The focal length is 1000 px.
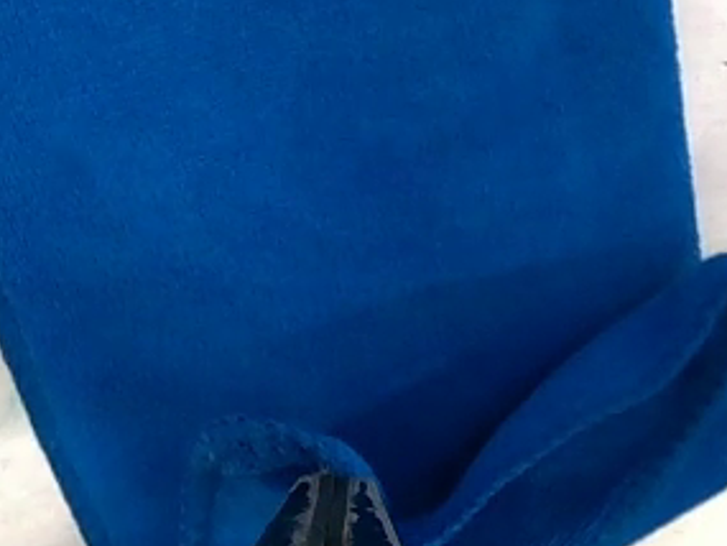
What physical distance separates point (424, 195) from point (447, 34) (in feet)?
0.102

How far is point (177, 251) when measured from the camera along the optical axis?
18.5 centimetres

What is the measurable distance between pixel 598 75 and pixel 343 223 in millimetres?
62

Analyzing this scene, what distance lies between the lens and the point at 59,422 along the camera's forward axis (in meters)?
0.187

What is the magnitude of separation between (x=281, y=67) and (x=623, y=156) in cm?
7.8

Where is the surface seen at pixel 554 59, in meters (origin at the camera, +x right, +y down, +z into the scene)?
(0.039, -0.043, 0.202)

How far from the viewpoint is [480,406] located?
218 mm

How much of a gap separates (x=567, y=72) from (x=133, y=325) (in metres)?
0.100

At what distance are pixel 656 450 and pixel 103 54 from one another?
0.142 m

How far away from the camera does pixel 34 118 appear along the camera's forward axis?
0.169 meters

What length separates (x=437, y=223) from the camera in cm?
20.3

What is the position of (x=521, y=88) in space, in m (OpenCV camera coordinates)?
(0.032, -0.037, 0.201)

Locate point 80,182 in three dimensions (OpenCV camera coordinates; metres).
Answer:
(-0.049, -0.015, 0.175)

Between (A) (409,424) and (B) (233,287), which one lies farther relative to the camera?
(A) (409,424)

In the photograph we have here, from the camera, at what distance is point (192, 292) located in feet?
0.617

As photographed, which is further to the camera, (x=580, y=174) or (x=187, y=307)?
(x=580, y=174)

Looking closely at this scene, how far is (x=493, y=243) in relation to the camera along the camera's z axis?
0.684 feet

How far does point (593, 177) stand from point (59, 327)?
11.3 centimetres

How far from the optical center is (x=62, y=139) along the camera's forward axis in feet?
0.562

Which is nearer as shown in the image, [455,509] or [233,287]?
[233,287]

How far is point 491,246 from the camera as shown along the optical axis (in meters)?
0.209
